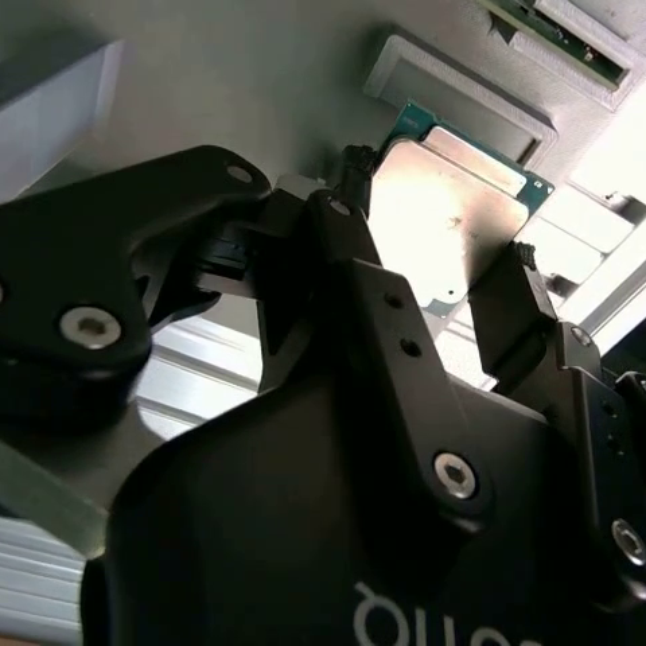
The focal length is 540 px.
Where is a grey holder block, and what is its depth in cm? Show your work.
Position in the image: (409, 73)
Endpoints: (377, 60), (554, 141)
Size in pixels = sqrt((554 - 377)^2 + (141 - 60)^2) = 195 px
Physical size ≈ 5.7 cm
Depth = focal length * physical size / size in pixels = 540 * 5.7 / 195 = 15.8 cm
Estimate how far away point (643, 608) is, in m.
0.074
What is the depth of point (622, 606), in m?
0.071
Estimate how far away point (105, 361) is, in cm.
6.1
